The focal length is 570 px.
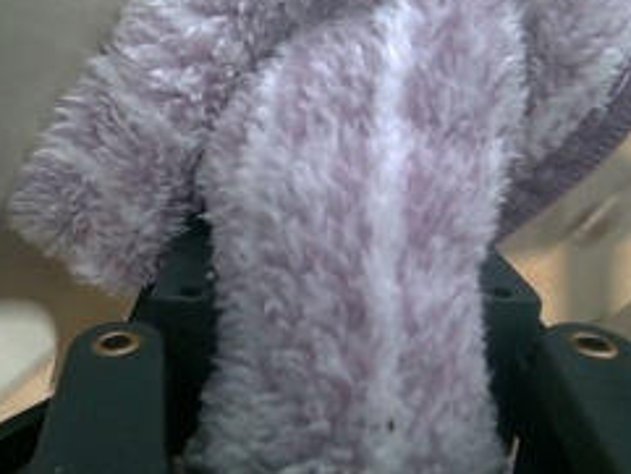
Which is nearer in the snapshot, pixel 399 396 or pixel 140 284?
pixel 399 396

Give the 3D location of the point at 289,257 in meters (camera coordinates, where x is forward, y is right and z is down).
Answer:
(0.072, -0.003, 0.003)

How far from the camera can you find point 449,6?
7.8cm

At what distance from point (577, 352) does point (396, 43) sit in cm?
4.6

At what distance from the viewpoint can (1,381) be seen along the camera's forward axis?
16.3cm

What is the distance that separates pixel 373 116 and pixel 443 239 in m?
0.018

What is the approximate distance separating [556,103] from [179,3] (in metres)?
0.060

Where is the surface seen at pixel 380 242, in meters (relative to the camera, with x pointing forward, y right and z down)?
(0.071, 0.008, 0.001)

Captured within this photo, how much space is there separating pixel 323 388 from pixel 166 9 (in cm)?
5.5

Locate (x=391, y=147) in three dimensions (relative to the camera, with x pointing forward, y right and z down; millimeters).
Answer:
(74, 10, -11)

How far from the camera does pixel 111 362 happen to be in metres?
0.067

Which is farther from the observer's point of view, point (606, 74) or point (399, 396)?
point (606, 74)

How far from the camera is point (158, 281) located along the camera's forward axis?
0.259 feet

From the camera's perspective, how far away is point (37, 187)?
0.084 meters

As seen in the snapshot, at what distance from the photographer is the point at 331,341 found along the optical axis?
0.069m

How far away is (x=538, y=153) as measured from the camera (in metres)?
0.096

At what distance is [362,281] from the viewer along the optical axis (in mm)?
70

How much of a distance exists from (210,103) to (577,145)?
0.199 ft

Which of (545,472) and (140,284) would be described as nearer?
(545,472)

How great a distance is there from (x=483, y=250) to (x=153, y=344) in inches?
1.77

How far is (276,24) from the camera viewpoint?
0.081 metres
